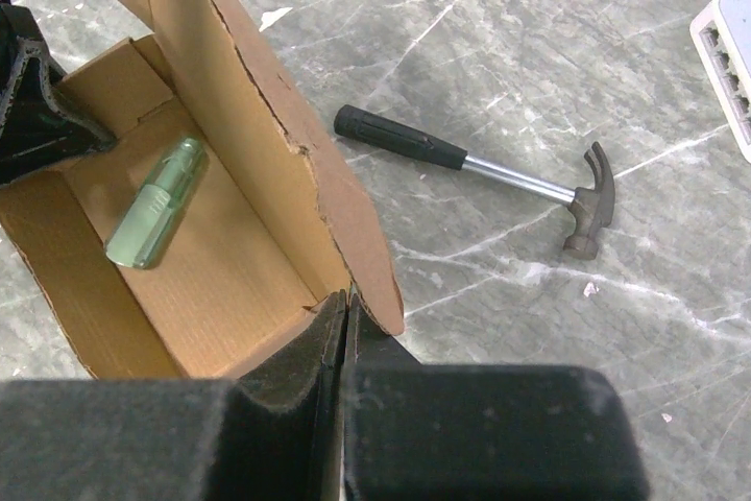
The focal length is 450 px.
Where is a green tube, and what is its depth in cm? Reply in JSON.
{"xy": [145, 229], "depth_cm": 26.4}
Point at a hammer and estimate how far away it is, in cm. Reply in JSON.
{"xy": [360, 125], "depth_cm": 26.8}
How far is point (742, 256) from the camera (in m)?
0.253
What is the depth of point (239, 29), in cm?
14.7
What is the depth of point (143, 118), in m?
0.282
